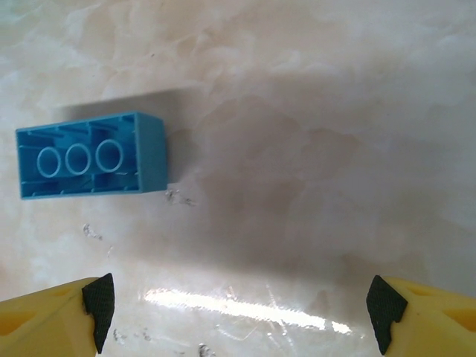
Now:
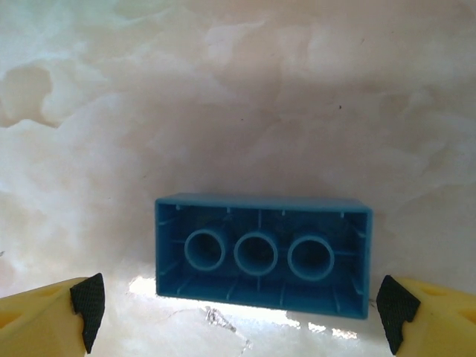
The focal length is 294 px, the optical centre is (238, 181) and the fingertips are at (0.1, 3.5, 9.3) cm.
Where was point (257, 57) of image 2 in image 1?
[99, 29]
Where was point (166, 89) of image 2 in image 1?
[46, 62]
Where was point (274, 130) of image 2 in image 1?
[113, 80]
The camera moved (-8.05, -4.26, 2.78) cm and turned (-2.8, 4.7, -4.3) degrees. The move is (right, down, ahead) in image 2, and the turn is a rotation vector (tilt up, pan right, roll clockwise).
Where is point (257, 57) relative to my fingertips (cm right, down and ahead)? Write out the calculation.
In image 1: (99, 29)
Lens distortion: small
Without the rotation = (99, 29) rotated by (2.8, -4.7, 4.3) degrees = (77, -9)
Parallax in x = 77 - 257 = -180 px
Pixels from centre = 77 - 238 = -161 px
Depth = (focal length · move right - pixels from centre · move ahead) / parallax = (294 · (-8.05) - (-161) · 2.78) / (-180) = (-2366.7 - (-447.58)) / (-180) = -1919.12 / (-180) = 10.7 cm
Right of the camera = (x - centre x) · depth / focal length = (257 - 238) · 10.7 / 294 = 0.7 cm
Down from the camera = (y - centre y) · depth / focal length = (57 - 181) · 10.7 / 294 = -4.5 cm
From the fingertips = (right, down, depth) - fingertips = (0.7, -4.5, 10.7) - (0.1, 3.5, 9.3) = (0.6, -8.0, 1.4) cm
Between the fingers? no
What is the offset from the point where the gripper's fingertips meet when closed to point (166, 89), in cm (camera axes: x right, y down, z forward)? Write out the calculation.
In image 1: (46, 62)
Lens distortion: small
Without the rotation = (46, 62) rotated by (2.8, -4.7, 4.3) degrees = (16, 21)
Parallax in x = 16 - 166 = -150 px
Pixels from centre = 16 - 238 = -222 px
Depth = (focal length · move right - pixels from centre · move ahead) / parallax = (294 · (-8.05) - (-222) · 2.78) / (-150) = (-2366.7 - (-617.16)) / (-150) = -1749.54 / (-150) = 11.7 cm
Right of the camera = (x - centre x) · depth / focal length = (166 - 238) · 11.7 / 294 = -2.9 cm
Down from the camera = (y - centre y) · depth / focal length = (89 - 181) · 11.7 / 294 = -3.7 cm
From the fingertips = (right, down, depth) - fingertips = (-2.9, -3.7, 11.7) - (0.1, 3.5, 9.3) = (-3.0, -7.2, 2.4) cm
Between the fingers? no
